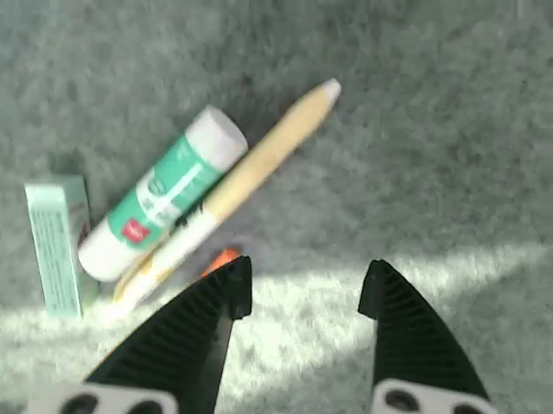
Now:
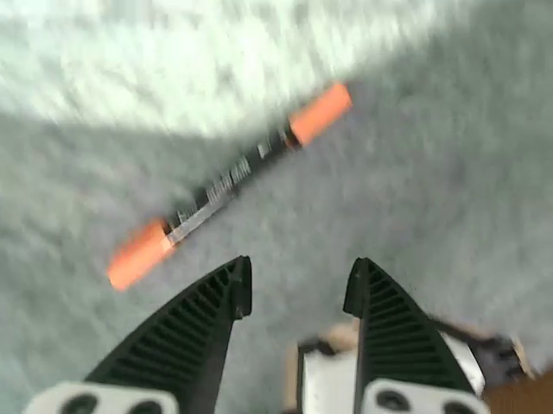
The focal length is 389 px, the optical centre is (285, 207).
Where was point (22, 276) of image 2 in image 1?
out of view
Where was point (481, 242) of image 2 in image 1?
out of view
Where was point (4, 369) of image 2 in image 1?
out of view
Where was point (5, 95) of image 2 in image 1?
[78, 378]
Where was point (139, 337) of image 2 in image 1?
on the gripper
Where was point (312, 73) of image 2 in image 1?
[325, 349]
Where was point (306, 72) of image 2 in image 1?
[320, 349]
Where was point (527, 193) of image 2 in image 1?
out of view
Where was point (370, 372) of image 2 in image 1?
on the gripper
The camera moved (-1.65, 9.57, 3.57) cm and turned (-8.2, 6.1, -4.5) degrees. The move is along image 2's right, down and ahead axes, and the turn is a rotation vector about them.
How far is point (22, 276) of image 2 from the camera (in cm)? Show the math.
Same point in image 1: out of view, so can't triangulate
Depth ≈ 20.3 cm
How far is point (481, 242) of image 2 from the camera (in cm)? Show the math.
Same point in image 1: out of view, so can't triangulate
Depth ≈ 19.9 cm
